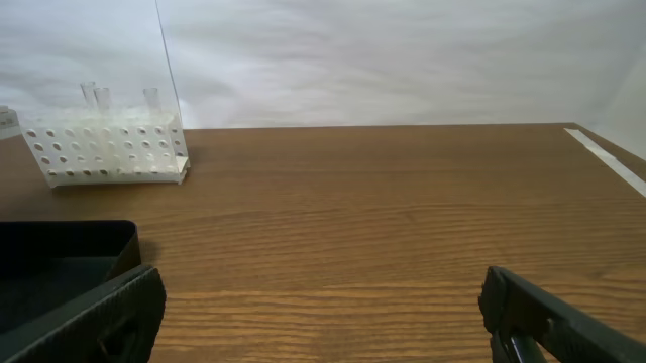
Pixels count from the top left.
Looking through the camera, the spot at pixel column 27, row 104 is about 575 mm away.
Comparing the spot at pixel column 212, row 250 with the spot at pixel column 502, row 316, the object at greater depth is the spot at pixel column 212, row 250.
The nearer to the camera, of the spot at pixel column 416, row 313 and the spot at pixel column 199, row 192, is the spot at pixel column 416, row 313.
